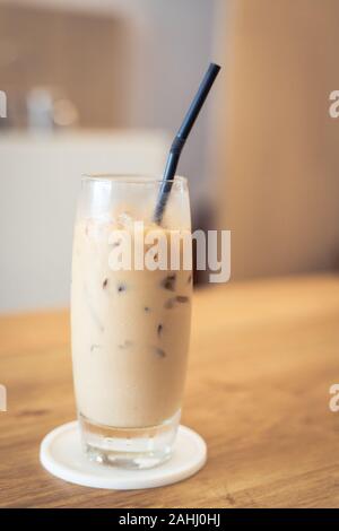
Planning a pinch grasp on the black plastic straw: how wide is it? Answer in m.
0.006 m.
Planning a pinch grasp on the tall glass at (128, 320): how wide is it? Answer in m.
0.064 m.
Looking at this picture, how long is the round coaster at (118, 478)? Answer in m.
0.088 m.
